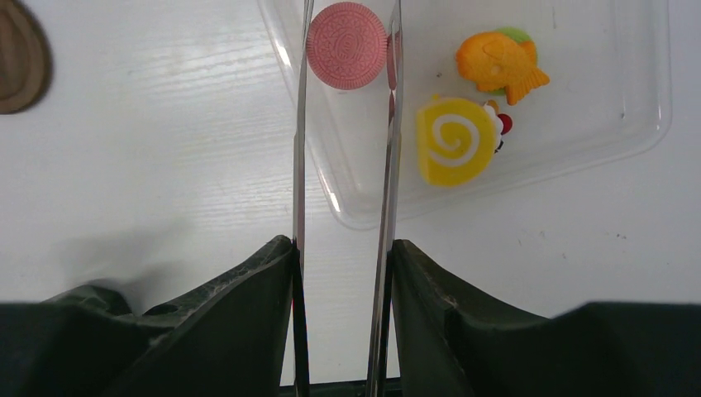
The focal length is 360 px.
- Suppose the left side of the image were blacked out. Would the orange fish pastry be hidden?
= no
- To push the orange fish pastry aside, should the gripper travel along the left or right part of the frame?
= right
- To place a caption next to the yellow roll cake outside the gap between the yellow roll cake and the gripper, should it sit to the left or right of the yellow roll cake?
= right
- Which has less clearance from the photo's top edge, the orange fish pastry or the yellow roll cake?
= the orange fish pastry
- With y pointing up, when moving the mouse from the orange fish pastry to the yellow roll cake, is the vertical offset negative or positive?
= negative
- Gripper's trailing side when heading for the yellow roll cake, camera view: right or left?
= left
